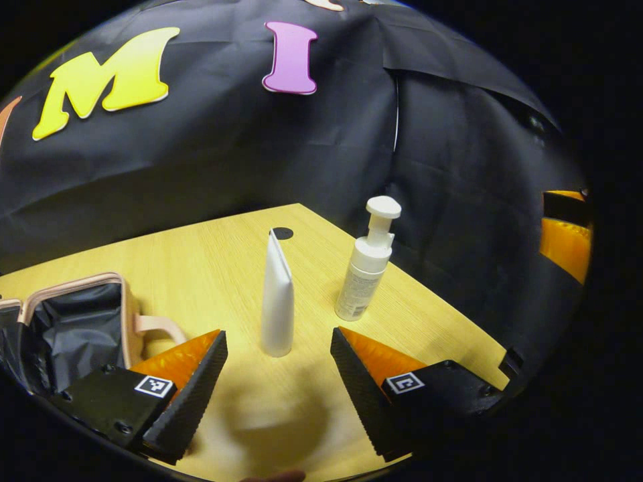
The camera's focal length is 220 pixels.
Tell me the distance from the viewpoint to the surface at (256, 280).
0.327m
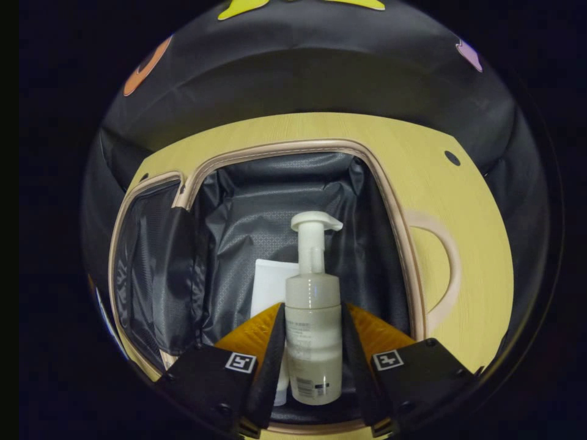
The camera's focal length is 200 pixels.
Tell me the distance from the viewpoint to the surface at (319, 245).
0.138m
